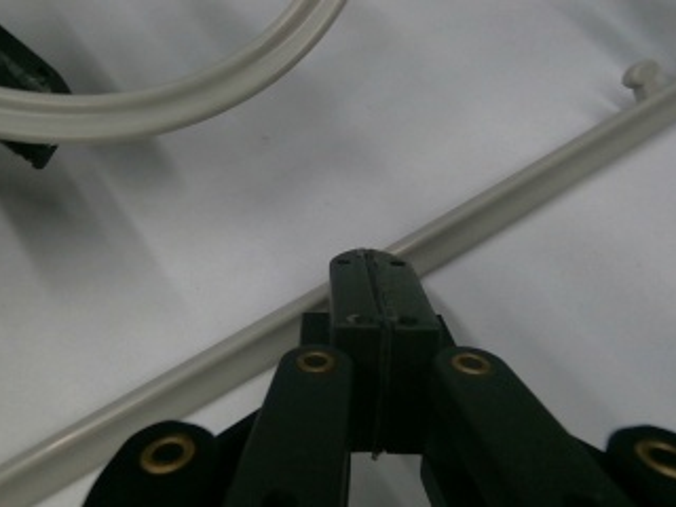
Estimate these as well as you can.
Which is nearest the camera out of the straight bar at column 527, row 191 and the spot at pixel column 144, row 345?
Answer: the spot at pixel column 144, row 345
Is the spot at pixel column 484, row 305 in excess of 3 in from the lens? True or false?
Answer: true
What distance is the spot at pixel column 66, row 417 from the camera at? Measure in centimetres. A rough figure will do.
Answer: ~10 cm
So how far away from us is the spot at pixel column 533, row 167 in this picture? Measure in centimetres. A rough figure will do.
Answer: ~14 cm
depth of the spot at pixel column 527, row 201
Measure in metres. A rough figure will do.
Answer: ~0.13 m
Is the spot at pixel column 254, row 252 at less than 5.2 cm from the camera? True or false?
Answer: false
